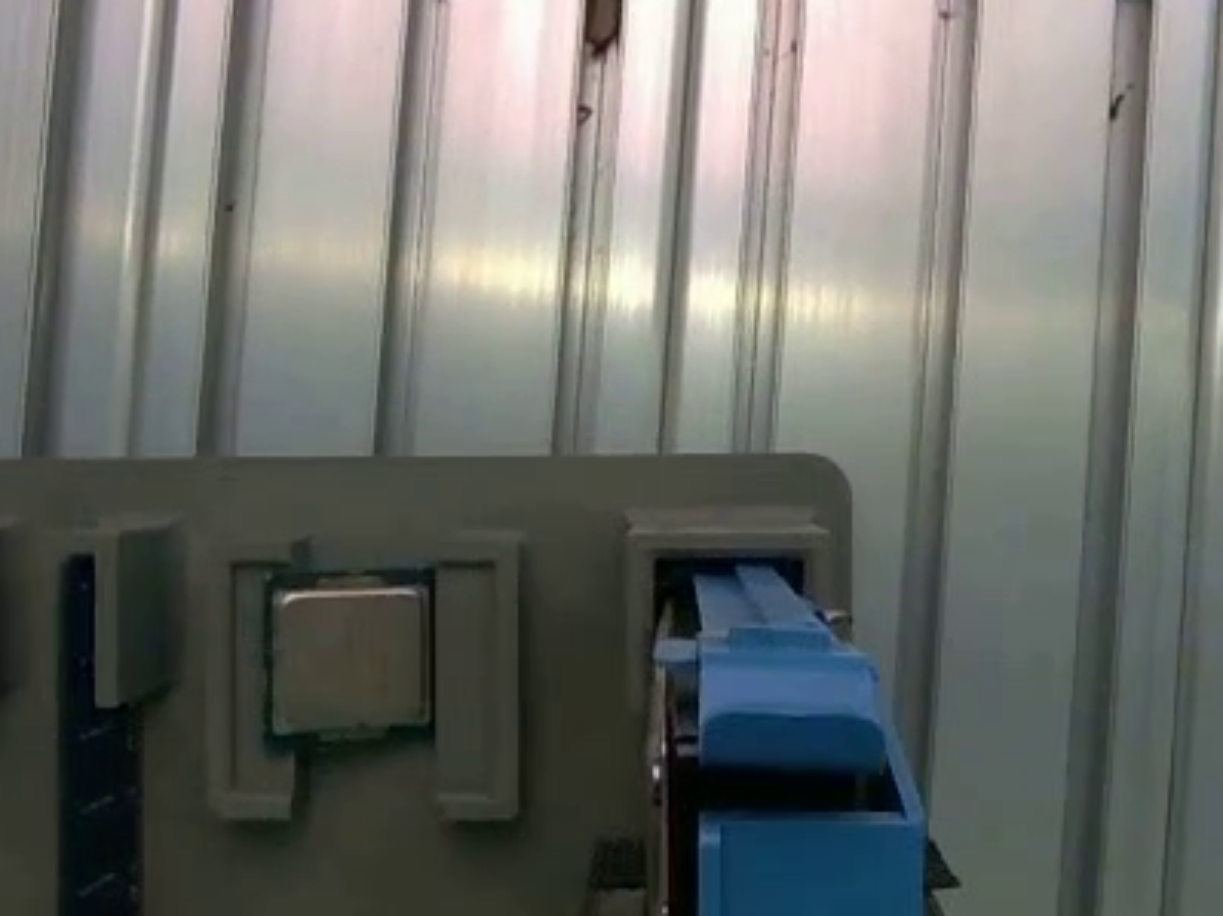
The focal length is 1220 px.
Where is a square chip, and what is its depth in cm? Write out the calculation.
Pixel: (350, 660)
Edge pixels: (350, 577), (350, 739)
Size in the image = 739 - 577 = 162 px
True size ~ 3.4 cm
Depth = focal length * true size / size in the image = 1220 * 3.4 / 162 = 25.6 cm
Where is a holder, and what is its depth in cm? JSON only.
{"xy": [381, 516], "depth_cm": 25.8}
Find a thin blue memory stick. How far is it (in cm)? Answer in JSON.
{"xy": [87, 837], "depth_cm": 24.4}
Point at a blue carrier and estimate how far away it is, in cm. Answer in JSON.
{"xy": [792, 871], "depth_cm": 11.3}
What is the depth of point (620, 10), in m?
0.279
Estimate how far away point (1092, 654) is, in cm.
27.4
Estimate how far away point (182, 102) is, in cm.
27.5
